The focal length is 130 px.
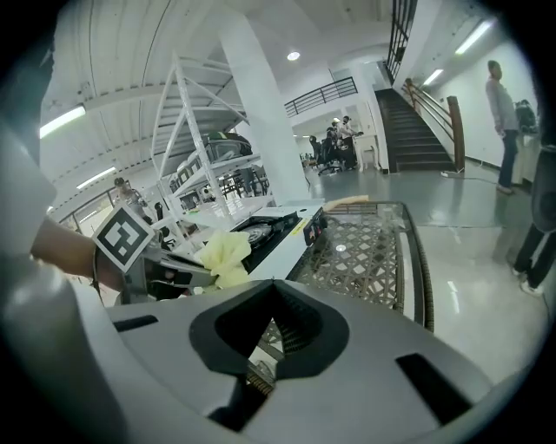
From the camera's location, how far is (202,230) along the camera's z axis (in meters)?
2.641

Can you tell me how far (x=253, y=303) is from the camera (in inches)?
3.00

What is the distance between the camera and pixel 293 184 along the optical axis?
103.7 cm

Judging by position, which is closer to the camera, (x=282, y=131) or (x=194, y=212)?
(x=282, y=131)

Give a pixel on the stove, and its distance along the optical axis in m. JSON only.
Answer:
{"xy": [273, 228], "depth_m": 0.342}

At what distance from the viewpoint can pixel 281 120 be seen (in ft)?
2.903

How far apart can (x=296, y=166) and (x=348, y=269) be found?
0.948 metres

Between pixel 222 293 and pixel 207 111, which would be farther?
pixel 207 111

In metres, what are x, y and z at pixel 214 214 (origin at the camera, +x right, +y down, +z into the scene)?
(-0.660, -0.024, 1.341)

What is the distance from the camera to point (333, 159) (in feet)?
10.482

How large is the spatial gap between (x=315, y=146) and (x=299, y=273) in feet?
12.755

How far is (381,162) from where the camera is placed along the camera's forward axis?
6.572ft

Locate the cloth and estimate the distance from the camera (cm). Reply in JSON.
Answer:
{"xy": [225, 254], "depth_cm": 21.0}

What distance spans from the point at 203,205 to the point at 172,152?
1174 millimetres

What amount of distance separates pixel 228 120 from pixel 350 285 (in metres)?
1.434

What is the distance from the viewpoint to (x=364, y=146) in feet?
7.893

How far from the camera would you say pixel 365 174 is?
2.398m

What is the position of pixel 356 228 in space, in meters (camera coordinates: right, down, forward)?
(0.256, 0.037, 0.371)

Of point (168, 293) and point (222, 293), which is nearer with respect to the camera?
point (222, 293)
